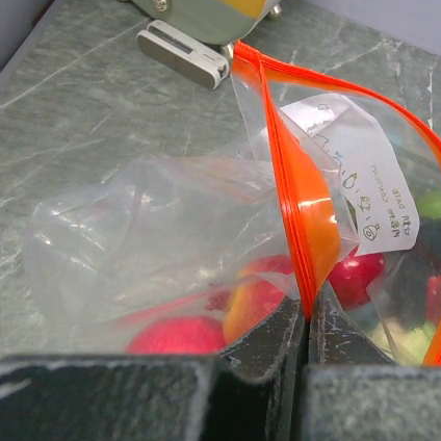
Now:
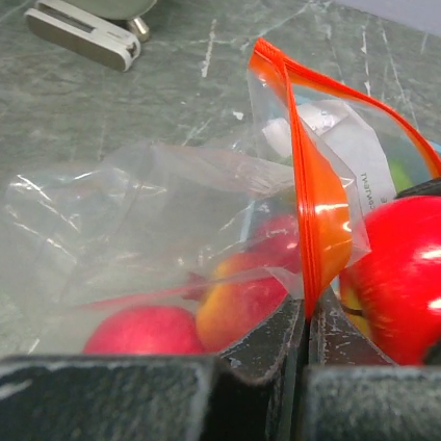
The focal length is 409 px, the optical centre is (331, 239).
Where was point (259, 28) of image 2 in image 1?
[334, 61]
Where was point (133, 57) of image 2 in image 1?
[222, 78]
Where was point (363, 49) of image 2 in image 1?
[429, 88]
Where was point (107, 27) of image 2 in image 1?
[204, 50]
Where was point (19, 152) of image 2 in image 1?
[116, 152]
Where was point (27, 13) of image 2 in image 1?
[139, 33]
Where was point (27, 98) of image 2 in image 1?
[128, 106]
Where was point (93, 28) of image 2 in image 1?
[191, 50]
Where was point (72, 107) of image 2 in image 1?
[164, 117]
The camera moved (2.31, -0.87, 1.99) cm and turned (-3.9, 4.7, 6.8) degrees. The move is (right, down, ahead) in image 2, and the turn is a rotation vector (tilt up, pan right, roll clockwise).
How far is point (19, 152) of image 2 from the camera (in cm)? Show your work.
Same point in image 1: (116, 152)
Lens distortion: too large to triangulate
Depth ≈ 38.0 cm
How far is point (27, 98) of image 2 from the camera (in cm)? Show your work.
Same point in image 1: (128, 106)
Lens distortion: too large to triangulate
Depth ≈ 40.3 cm
